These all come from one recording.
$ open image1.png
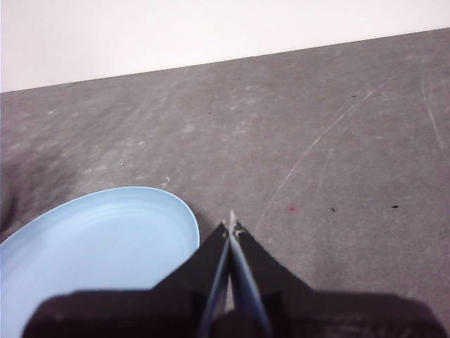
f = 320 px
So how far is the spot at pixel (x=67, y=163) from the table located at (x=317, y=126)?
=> 35.6 centimeters
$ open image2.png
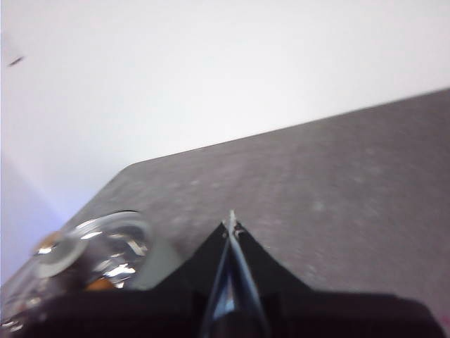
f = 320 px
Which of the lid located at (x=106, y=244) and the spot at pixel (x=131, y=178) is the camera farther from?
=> the spot at pixel (x=131, y=178)
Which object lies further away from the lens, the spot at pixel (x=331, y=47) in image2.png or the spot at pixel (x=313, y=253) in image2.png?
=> the spot at pixel (x=331, y=47) in image2.png
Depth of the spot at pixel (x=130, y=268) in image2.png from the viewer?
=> 53.1 centimeters
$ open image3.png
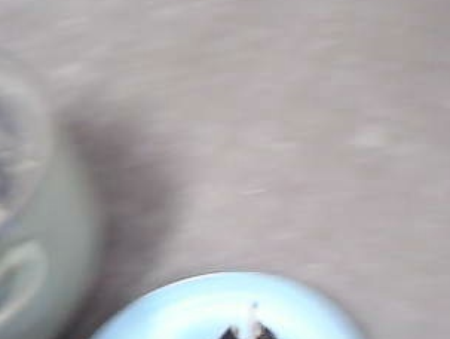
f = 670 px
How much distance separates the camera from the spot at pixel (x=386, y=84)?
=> 61.1 centimeters
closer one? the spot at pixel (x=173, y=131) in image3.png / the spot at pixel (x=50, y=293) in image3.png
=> the spot at pixel (x=50, y=293) in image3.png
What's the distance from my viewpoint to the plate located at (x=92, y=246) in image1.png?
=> 30.7 centimeters
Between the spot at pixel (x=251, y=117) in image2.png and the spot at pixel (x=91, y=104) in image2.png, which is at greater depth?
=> the spot at pixel (x=91, y=104) in image2.png
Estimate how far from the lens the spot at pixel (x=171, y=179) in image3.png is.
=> 57.1 centimeters
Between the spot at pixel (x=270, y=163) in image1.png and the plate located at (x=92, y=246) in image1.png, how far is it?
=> 20.8 centimeters
